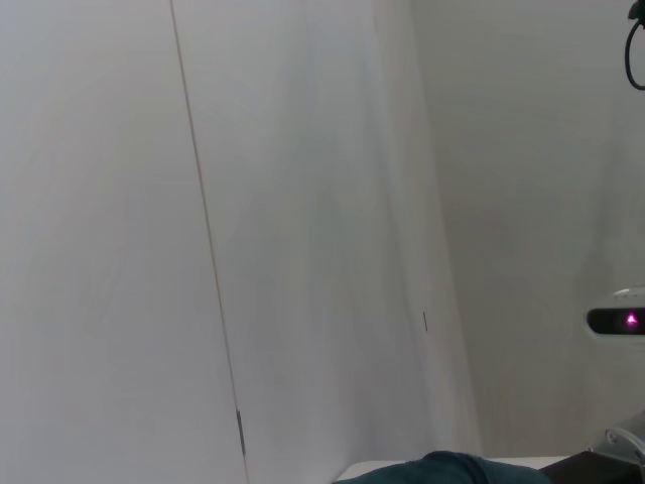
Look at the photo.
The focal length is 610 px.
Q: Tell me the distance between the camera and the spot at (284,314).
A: about 70 centimetres
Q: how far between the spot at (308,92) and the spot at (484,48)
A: about 76 centimetres
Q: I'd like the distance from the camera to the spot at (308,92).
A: about 85 centimetres
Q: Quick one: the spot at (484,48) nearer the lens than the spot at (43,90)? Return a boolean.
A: false
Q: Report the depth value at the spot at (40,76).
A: about 44 centimetres
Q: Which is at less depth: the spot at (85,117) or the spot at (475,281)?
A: the spot at (85,117)
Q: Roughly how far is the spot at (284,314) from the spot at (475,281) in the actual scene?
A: about 87 centimetres
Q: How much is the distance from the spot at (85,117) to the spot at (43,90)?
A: about 4 centimetres
